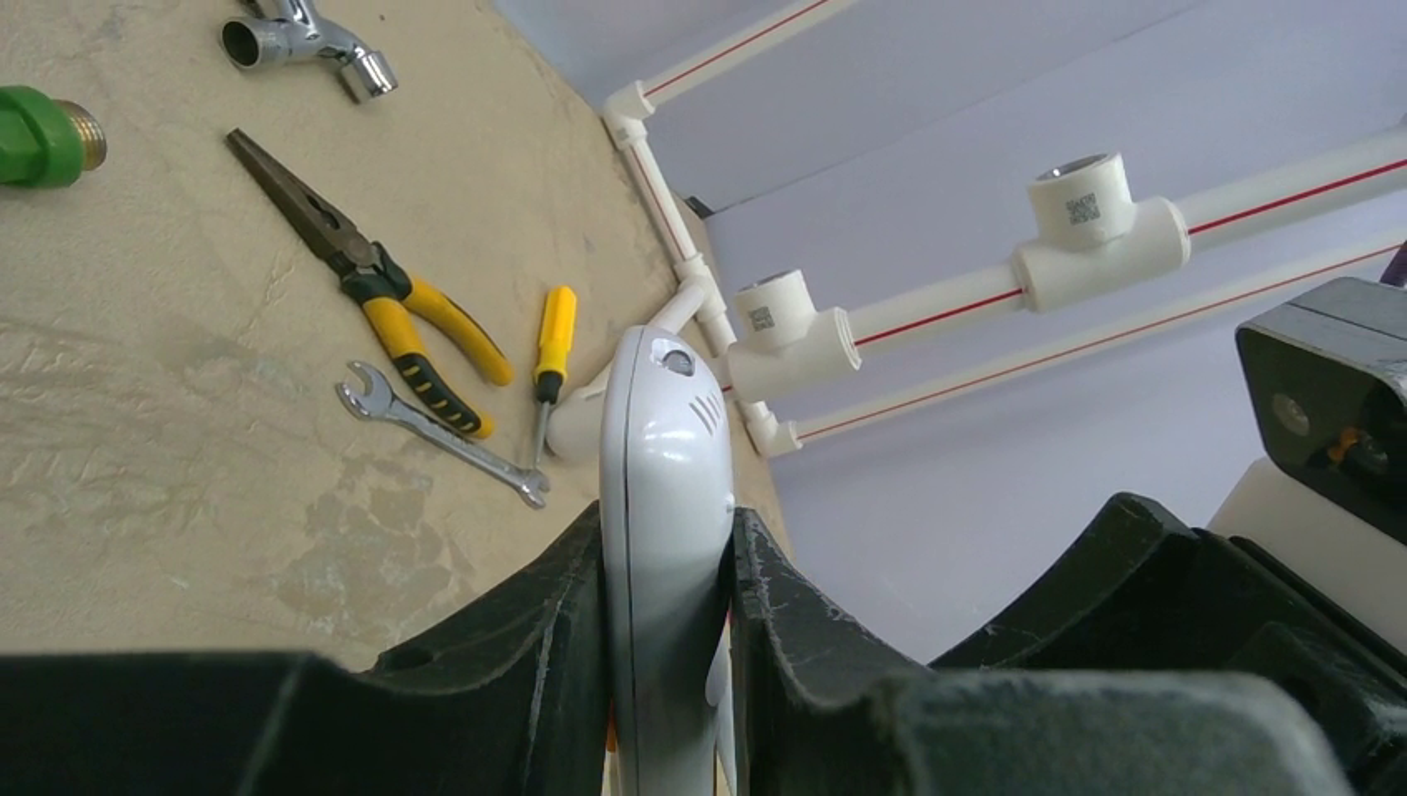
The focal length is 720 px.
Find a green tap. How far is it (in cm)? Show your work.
Pixel: (50, 133)
Edges: (53, 100), (53, 186)
Span in pixels = 186 - 100 = 86 px
Physical span ~ 2.3 cm
Depth = focal length * physical span / span in pixels = 720 * 2.3 / 86 = 19.3 cm
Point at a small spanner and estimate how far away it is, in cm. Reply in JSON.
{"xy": [374, 402], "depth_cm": 30.1}
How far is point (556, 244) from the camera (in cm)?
51.4
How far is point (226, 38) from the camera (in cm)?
29.0
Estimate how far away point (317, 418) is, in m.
0.276
